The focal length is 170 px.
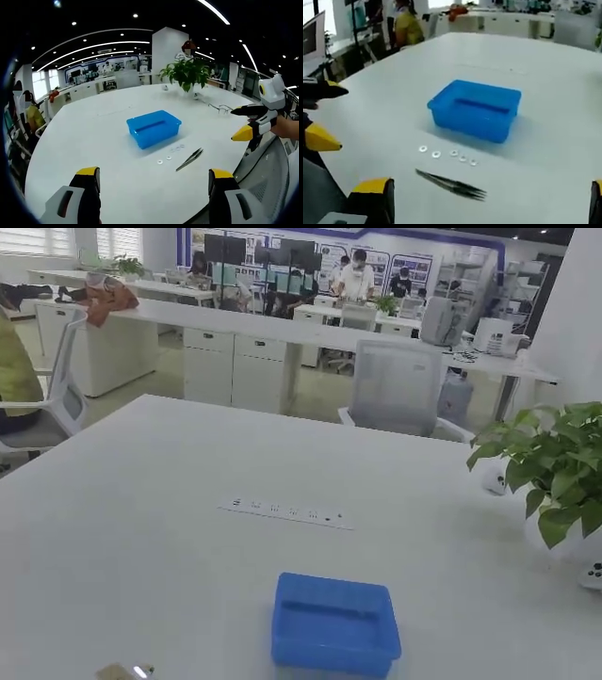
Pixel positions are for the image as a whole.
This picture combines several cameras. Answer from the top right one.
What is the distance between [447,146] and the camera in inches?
12.59

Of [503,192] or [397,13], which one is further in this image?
[397,13]

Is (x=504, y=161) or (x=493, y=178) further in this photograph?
(x=504, y=161)

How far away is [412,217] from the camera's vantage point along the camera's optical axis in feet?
0.69

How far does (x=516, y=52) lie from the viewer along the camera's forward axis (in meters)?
0.73

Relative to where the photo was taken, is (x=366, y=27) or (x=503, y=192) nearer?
(x=503, y=192)

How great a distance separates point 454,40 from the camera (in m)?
1.01

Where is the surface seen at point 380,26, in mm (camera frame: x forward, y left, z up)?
(2206, 1150, 1227)

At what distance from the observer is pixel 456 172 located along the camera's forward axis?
0.27m

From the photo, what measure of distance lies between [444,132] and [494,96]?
0.14 meters

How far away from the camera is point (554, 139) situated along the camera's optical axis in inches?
11.38

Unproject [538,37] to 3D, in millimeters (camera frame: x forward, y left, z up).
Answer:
(2804, -1614, 1451)

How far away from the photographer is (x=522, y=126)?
334 mm

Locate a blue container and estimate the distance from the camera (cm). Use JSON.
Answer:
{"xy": [473, 109], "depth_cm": 39.6}

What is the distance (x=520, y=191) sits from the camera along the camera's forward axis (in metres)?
0.22

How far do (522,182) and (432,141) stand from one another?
0.18 m

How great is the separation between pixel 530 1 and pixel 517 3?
448 mm

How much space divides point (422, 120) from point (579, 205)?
1.145ft
